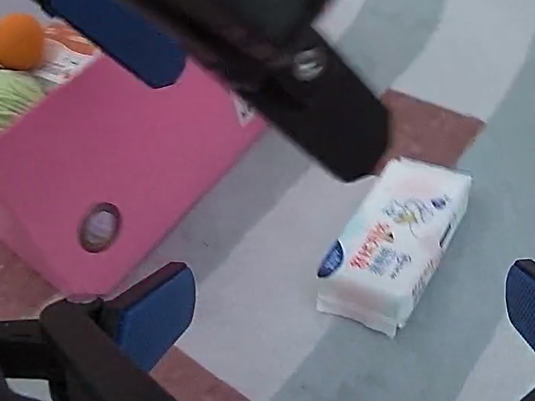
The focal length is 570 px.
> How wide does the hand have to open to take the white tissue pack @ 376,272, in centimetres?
4.6 centimetres
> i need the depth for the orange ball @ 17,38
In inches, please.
13.1 inches
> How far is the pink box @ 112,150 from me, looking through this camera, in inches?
9.7 inches
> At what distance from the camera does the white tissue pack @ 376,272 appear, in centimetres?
24.1 centimetres
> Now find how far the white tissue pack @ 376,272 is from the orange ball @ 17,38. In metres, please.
0.279 metres
